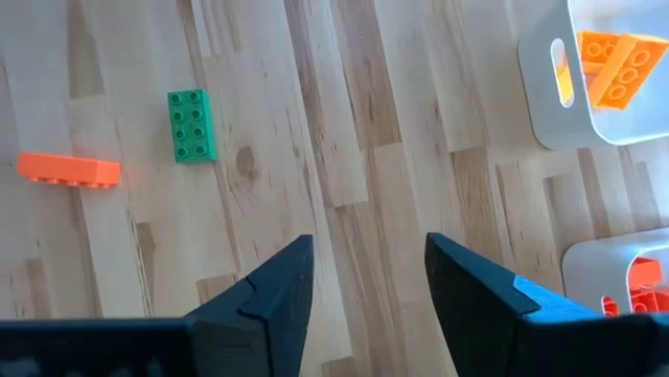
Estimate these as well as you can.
Which direction and how far sideways to align the fingertips with the green block at x=193, y=136?
A) right: 0.14 m B) left: 0.14 m
B
How far should the hand move laterally to line up with the red-orange block at x=54, y=169?
A) right: 0.25 m B) left: 0.25 m
B
How far does the hand have to reach forward to get level with the red-orange block at x=54, y=169?
A) 0.28 m B) 0.18 m
B
How far past the fingertips, in the pointing direction, is the green block at x=193, y=136?
A) 0.06 m B) 0.20 m C) 0.11 m D) 0.37 m
B
